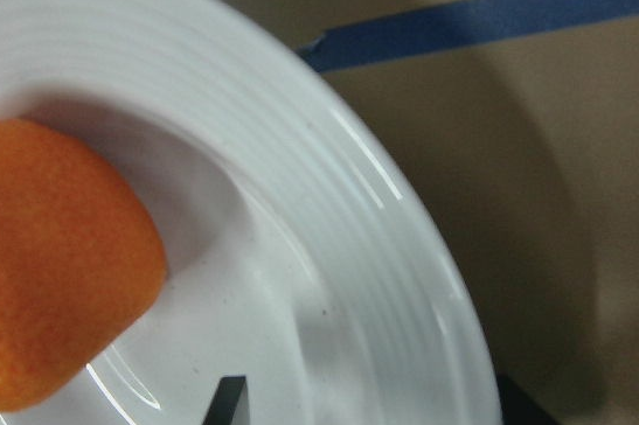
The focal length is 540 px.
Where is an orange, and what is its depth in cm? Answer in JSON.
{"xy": [57, 256], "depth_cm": 12.9}
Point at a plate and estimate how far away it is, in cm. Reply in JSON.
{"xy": [376, 342], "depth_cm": 12.4}
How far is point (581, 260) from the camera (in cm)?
12.3
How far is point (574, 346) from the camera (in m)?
0.13
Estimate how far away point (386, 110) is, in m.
0.13
